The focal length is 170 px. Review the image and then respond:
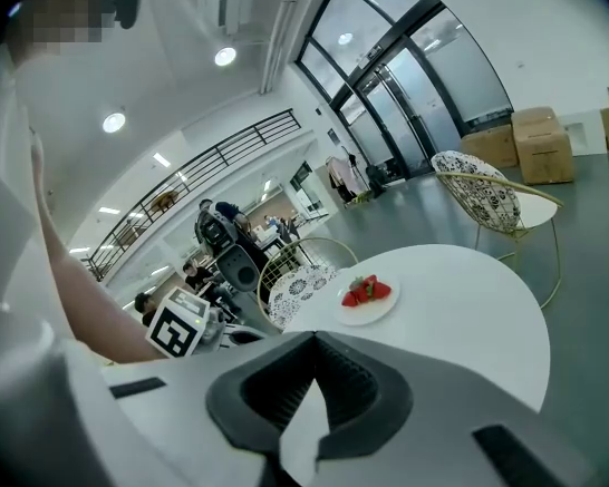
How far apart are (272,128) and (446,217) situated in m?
4.585

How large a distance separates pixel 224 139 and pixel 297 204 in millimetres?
2729

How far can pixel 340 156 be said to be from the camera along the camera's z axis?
152.88 inches

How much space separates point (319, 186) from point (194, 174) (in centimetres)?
326.1

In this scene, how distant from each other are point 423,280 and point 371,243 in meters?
1.857

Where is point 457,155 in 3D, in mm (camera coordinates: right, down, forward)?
(454, -279, 366)

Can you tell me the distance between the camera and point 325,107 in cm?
349.1

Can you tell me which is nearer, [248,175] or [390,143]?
[390,143]

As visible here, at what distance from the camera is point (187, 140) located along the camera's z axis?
360.5cm

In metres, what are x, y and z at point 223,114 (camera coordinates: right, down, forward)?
(-2.207, -3.477, 3.788)

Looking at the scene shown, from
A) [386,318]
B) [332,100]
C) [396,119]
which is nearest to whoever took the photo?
[386,318]

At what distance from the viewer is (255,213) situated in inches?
194.56

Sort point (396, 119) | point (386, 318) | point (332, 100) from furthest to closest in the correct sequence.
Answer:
point (332, 100), point (396, 119), point (386, 318)

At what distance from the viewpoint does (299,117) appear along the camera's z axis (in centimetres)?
423.1

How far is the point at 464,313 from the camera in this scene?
203 millimetres

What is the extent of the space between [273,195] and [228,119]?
249.7 centimetres

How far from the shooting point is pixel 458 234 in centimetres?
126.7

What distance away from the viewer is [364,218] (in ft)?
9.585

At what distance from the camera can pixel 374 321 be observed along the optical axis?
32.8cm

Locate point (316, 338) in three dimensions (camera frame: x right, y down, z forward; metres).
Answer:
(0.006, 0.057, 0.092)

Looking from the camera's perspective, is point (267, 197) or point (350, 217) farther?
point (267, 197)

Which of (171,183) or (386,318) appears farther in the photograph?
(171,183)

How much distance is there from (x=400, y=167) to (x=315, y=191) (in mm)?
2411
